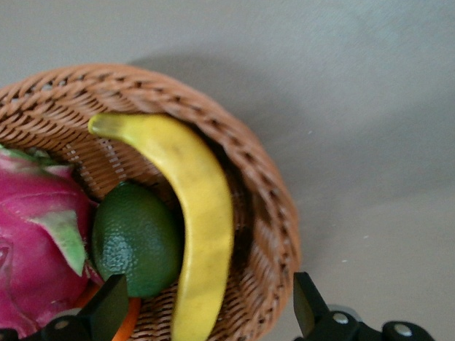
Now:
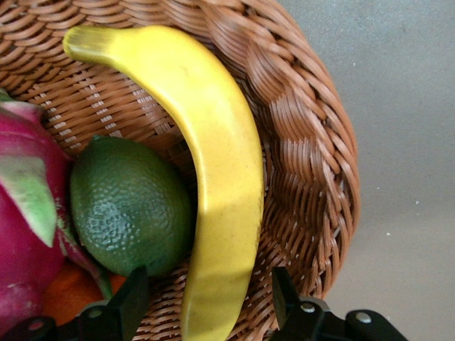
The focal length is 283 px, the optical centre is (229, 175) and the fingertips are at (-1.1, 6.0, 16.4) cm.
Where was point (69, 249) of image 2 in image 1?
[92, 274]
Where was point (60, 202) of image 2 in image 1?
[86, 240]
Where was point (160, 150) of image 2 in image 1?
[161, 195]
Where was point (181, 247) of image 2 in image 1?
[171, 274]
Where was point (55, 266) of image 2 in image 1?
[81, 287]
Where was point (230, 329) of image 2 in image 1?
[208, 335]
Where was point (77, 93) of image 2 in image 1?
[98, 151]
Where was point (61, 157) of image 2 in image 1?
[87, 203]
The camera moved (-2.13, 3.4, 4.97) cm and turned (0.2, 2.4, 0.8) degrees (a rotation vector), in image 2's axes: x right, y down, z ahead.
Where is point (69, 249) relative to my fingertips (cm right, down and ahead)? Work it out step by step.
Same point in image 1: (92, 274)
Lens distortion: small
Corrected for the turn = (92, 274) rotated by (-0.2, -2.4, -0.8) degrees = (78, 279)
Parallax in y = 279 - 249 = 30 px
Pixels from centre = 279 - 175 = 104 px
Depth = (focal length · move down - pixels from centre · move ahead) / parallax = (283 · 3.4 - 104 · 4.97) / 30 = (962.2 - 516.88) / 30 = 445.32 / 30 = 14.8 cm
Right of the camera = (x - centre x) · depth / focal length = (69 - 229) · 14.8 / 283 = -8.4 cm
Down from the camera = (y - centre y) · depth / focal length = (249 - 175) · 14.8 / 283 = 3.9 cm
Offset = (right, down, depth) - fingertips = (-8.4, 3.9, 14.8) - (-1.1, 6.0, 16.4) = (-7.3, -2.1, -1.6) cm
Between the fingers? no
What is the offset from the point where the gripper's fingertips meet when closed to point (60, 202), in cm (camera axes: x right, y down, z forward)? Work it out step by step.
Same point in image 1: (86, 240)
Lens distortion: small
Corrected for the turn = (86, 240) rotated by (-0.2, -2.4, -0.8) degrees = (72, 245)
Parallax in y = 245 - 202 = 43 px
Pixels from centre = 245 - 175 = 70 px
Depth = (focal length · move down - pixels from centre · move ahead) / parallax = (283 · 3.4 - 70 · 4.97) / 43 = (962.2 - 347.9) / 43 = 614.3 / 43 = 14.3 cm
Right of the camera = (x - centre x) · depth / focal length = (60 - 229) · 14.3 / 283 = -8.5 cm
Down from the camera = (y - centre y) · depth / focal length = (202 - 175) · 14.3 / 283 = 1.4 cm
Offset = (right, down, depth) - fingertips = (-8.5, 1.4, 14.3) - (-1.1, 6.0, 16.4) = (-7.4, -4.6, -2.1) cm
Between the fingers? no
